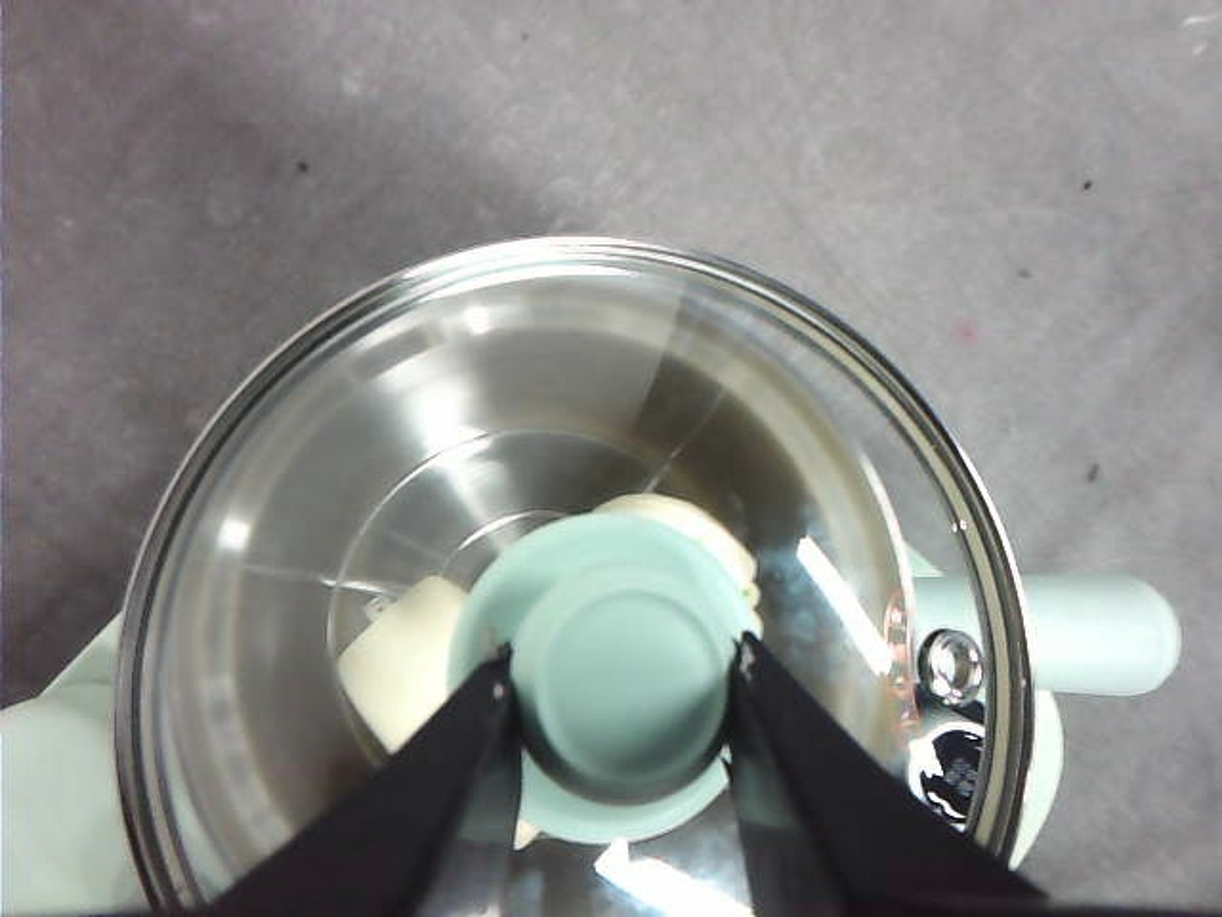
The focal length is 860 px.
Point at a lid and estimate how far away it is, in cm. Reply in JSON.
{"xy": [287, 583], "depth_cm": 16.9}
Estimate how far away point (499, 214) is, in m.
0.340
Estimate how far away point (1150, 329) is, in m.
0.368
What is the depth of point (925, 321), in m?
0.356
